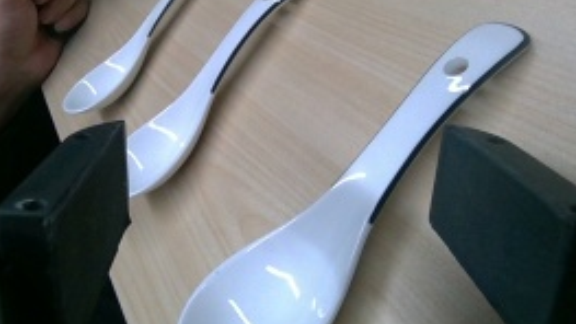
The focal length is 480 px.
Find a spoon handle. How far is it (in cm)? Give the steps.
Pixel: (491, 44)
Edges: (364, 186), (507, 24)
Apparent size = √((507 − 364)² + (186 − 24)²) = 216 px
Real size ≈ 6.1 cm
Depth = focal length × real size / apparent size = 480 × 6.1 / 216 = 13.6 cm
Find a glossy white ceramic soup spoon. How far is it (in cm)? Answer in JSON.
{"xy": [99, 88], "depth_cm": 28.1}
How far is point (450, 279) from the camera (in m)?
0.118
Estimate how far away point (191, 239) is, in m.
0.192
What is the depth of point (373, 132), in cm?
15.4
